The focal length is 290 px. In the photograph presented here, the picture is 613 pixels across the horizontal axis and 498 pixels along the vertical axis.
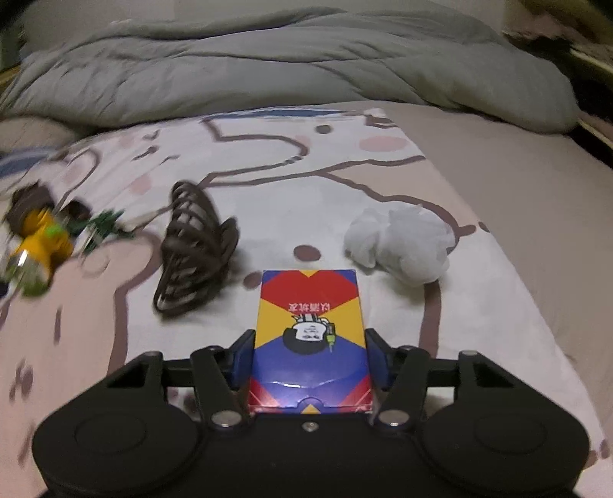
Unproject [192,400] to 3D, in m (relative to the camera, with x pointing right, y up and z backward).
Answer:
(-0.059, -0.066, -0.121)

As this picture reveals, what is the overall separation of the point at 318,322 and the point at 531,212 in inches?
13.32

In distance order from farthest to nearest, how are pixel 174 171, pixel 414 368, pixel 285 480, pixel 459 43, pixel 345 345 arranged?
pixel 459 43, pixel 174 171, pixel 345 345, pixel 414 368, pixel 285 480

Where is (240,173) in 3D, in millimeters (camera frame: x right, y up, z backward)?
(-80, 104, -300)

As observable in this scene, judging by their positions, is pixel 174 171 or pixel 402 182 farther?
pixel 174 171

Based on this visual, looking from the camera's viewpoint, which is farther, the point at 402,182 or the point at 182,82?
the point at 182,82

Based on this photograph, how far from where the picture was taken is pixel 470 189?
1.012 feet

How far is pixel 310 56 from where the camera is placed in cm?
50.1

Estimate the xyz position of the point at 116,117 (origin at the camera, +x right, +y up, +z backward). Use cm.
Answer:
(-44.9, 34.3, -47.3)

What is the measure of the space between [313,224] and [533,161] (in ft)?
1.688

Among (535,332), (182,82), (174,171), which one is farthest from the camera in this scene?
(182,82)

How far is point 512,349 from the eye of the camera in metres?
0.146

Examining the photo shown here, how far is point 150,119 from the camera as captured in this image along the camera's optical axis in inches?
19.82

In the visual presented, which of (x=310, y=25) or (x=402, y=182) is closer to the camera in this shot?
(x=402, y=182)

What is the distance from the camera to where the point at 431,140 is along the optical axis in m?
0.419

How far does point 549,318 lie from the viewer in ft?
0.574

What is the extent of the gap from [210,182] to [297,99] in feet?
1.190

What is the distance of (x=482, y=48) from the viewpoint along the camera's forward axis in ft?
1.952

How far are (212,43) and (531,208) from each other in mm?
740

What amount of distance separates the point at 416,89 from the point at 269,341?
0.690 meters

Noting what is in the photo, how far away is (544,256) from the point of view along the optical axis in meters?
0.230

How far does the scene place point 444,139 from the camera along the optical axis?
43.0 cm

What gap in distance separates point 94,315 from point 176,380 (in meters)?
0.139
